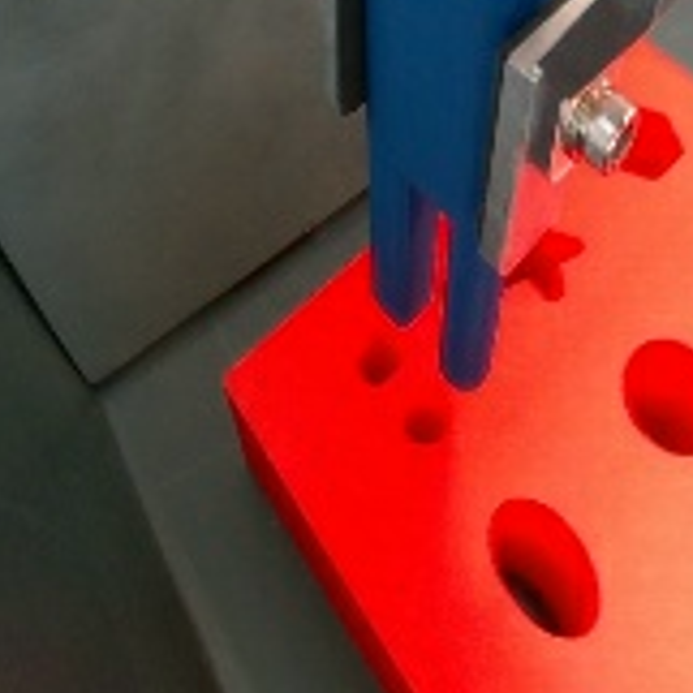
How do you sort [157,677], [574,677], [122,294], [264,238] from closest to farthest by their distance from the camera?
[574,677], [157,677], [122,294], [264,238]

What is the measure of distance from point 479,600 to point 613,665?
0.040 meters

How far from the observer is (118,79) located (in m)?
0.284

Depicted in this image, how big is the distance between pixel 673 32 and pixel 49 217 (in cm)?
35.0

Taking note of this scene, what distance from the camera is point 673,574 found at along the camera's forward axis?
20.3 centimetres

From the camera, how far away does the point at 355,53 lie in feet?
0.474

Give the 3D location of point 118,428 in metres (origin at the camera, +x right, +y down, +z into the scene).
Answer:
(-0.096, 0.026, 0.295)

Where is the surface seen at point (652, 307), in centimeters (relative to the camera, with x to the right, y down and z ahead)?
(11.4, -1.1, 24.4)

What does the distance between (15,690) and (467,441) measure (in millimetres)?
137

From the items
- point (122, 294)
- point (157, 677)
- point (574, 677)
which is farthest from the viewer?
point (122, 294)

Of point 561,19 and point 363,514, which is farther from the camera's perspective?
point 363,514

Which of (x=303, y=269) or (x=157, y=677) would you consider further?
(x=303, y=269)

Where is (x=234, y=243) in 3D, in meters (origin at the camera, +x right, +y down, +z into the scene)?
(-0.051, -0.036, 0.312)

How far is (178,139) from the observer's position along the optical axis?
29.6 cm

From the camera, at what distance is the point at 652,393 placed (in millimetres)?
255

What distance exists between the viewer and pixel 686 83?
0.959ft

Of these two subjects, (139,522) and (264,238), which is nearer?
(139,522)

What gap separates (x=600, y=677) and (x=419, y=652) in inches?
2.05

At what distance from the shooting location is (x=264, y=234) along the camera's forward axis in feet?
1.040

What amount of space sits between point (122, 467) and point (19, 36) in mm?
135

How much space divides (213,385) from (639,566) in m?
0.180

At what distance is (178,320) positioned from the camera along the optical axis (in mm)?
307

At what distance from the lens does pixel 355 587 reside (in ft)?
0.687
